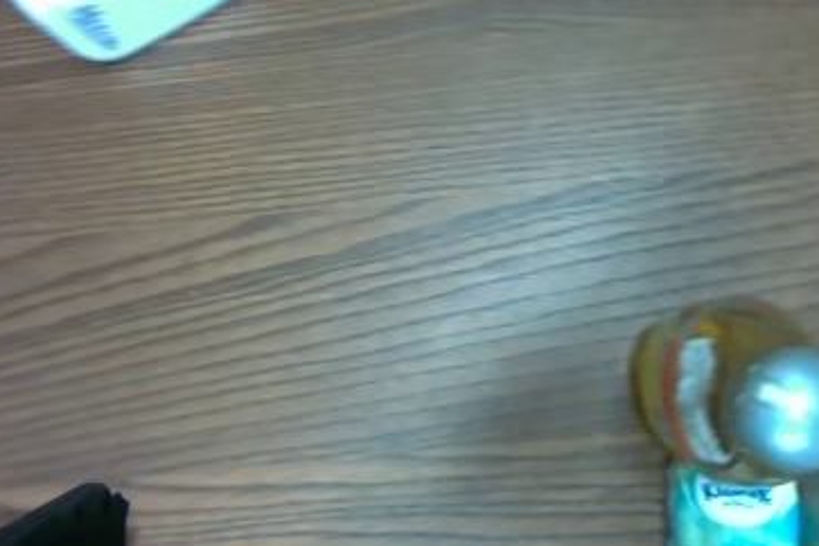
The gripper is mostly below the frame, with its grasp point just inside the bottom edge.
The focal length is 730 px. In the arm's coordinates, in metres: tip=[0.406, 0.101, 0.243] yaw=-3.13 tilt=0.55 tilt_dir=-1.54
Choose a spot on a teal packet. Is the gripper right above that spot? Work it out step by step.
Teal packet: at (732, 520)
Where the gripper would land: (521, 399)
Offset right in the image: about 0.087 m
Offset up in the image: about -0.048 m
Image right, in the arm's axes = (cos(yaw), sin(yaw)) = (cos(-3.13), sin(-3.13)) = (-1.000, -0.012)
Image up, in the arm's axes = (-sin(yaw), cos(yaw)) = (0.012, -1.000)
Move = offset right * image right + offset up * image up = 0.087 * (-1.000, -0.012) + (-0.048) * (0.012, -1.000) = (-0.088, 0.047) m
Target = tip + move = (0.406, 0.101) + (-0.088, 0.047) = (0.318, 0.148) m
Distance to move = sqrt((-0.088)^2 + 0.047^2) = 0.100 m
Lined up (within 0.02 m)? 0.100 >= 0.02, so no
